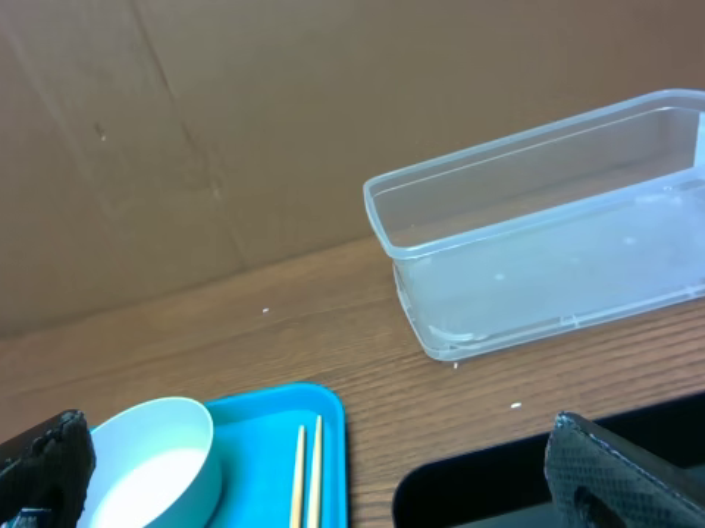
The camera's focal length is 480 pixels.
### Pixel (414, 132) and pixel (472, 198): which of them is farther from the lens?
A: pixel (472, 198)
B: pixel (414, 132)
B: pixel (414, 132)

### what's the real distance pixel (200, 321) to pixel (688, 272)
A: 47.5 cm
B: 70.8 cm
A: 47.5 cm

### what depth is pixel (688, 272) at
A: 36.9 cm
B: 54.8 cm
A: 36.9 cm

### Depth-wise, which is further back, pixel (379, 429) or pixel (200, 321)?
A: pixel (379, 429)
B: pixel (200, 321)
B: pixel (200, 321)

